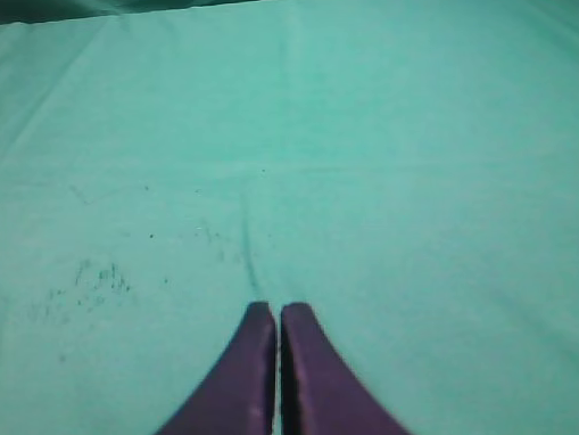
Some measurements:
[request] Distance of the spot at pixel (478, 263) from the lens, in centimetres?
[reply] Maybe 31 centimetres.
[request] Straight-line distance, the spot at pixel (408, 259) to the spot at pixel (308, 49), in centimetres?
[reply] That's roughly 30 centimetres.
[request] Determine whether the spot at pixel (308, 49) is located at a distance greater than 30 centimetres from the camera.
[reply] Yep.
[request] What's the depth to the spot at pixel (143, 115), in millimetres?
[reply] Roughly 484 millimetres from the viewpoint.
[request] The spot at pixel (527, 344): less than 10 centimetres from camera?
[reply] Nope.
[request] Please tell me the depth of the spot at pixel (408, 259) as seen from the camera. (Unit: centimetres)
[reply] Around 32 centimetres.
